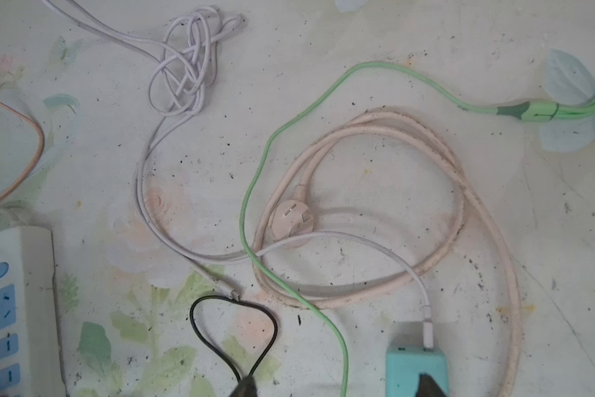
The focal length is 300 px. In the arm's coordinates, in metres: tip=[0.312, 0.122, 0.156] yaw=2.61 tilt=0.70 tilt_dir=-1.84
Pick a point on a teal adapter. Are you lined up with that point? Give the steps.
Teal adapter: at (408, 364)
Where the gripper would land if lowered vertically: (373, 328)
Gap right in the picture ≈ 0.024 m
Gap up in the picture ≈ -0.017 m
Picture right, in the arm's axes = (cos(yaw), sin(yaw)) = (cos(2.61), sin(2.61)) = (-0.862, 0.507)
Picture up, in the arm's axes = (-sin(yaw), cos(yaw)) = (-0.507, -0.862)
Move = gap right × picture right + gap up × picture up = 0.024 × (-0.862, 0.507) + (-0.017) × (-0.507, -0.862) = (-0.012, 0.027) m
Goal = tip + move = (0.312, 0.122) + (-0.012, 0.027) = (0.300, 0.149) m
Length of the move = √((-0.012)² + 0.027²) = 0.030 m
Lined up (within 0.02 m)? 0.030 ≥ 0.02, so no
